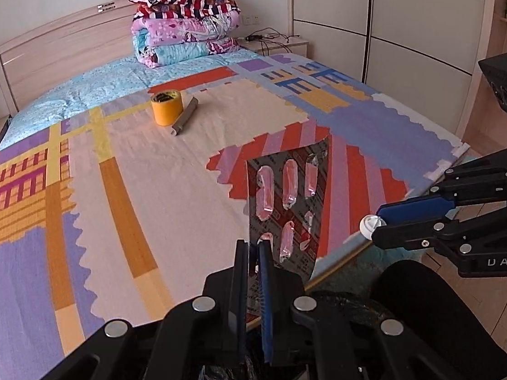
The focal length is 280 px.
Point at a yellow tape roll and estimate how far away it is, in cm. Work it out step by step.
Pixel: (168, 101)
Opposite edges: (152, 111), (182, 105)
Size in pixels = √((182 - 152)² + (111 - 105)²) = 31 px
Real size ≈ 4.6 cm
Distance from the camera = focal length × real size / size in pixels = 280 × 4.6 / 31 = 41.5 cm
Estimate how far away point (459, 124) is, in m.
1.36
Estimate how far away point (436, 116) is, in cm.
152.4
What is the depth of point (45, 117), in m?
1.14
